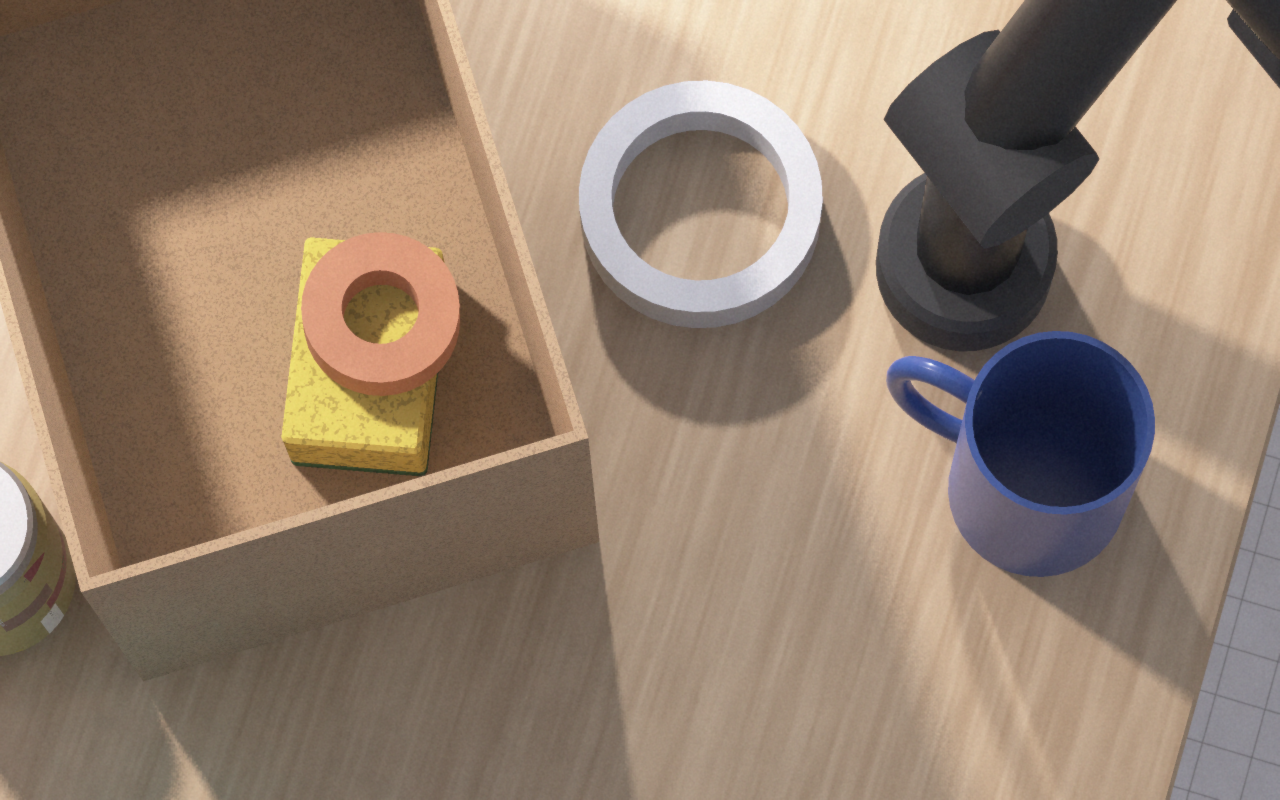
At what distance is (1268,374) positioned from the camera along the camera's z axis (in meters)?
1.664

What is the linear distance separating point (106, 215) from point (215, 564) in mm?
251

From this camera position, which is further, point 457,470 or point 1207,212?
point 1207,212

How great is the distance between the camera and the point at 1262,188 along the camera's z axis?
1.687 metres

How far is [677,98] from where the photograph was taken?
1.676 meters

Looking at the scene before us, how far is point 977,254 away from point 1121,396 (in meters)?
0.082

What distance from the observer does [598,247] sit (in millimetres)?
1659

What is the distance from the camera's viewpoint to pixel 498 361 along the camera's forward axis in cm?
166.8

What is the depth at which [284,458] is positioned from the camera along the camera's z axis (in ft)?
5.439

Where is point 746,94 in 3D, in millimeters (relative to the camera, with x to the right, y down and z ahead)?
(46, -131, 1676)

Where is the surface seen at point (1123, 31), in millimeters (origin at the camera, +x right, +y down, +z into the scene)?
(176, -134, 1423)

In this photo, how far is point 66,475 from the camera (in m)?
1.510

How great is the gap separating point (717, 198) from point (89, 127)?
0.275 meters

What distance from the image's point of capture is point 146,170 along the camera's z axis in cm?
169.3

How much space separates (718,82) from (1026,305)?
0.165m

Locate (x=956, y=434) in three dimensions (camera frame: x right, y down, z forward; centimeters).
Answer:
(13.2, 1.4, 162.8)

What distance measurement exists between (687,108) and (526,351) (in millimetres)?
125

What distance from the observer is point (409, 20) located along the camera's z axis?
1.710m

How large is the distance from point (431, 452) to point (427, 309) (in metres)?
0.075

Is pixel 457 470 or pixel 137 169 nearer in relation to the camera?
pixel 457 470
